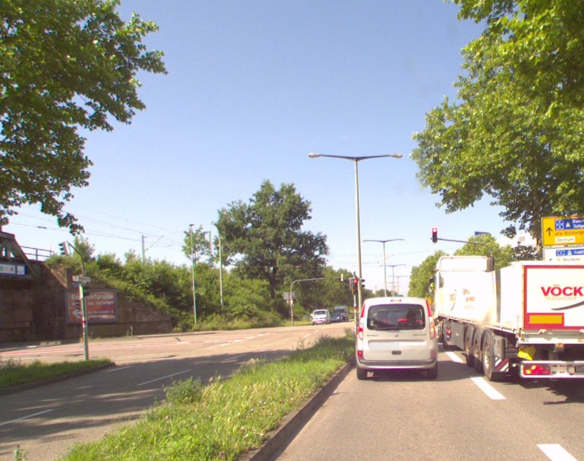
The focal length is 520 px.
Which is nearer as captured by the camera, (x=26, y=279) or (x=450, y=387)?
(x=450, y=387)

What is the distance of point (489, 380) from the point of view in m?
9.81

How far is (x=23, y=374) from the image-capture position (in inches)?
588

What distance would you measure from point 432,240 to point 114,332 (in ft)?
103

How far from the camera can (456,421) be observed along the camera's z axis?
6325mm

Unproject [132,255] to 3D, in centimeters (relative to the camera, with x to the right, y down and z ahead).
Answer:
(-1566, 279, 5681)

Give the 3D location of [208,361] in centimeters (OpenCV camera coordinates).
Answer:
(-281, 460, 1870)

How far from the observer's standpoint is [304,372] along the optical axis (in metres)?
9.62

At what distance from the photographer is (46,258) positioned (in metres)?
48.5

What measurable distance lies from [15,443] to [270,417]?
11.3 ft

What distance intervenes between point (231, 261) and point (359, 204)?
1998 inches

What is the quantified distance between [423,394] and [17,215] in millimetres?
15917

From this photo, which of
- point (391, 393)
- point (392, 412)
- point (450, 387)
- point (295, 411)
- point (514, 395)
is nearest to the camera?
point (295, 411)

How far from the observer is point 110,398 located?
10.8 meters

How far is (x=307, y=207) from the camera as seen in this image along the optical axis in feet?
262

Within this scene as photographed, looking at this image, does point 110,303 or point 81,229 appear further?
point 110,303

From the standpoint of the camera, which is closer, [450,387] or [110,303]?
[450,387]

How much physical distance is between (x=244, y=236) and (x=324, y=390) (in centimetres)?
7197

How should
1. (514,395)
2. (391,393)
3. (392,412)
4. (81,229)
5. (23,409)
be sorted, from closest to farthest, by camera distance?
(392,412) < (514,395) < (391,393) < (23,409) < (81,229)

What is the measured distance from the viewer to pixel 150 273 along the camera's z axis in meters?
52.8

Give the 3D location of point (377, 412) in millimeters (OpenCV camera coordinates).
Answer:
(1262, 2610, 7205)

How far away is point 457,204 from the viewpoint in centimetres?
2315

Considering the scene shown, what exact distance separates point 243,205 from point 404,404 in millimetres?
72614
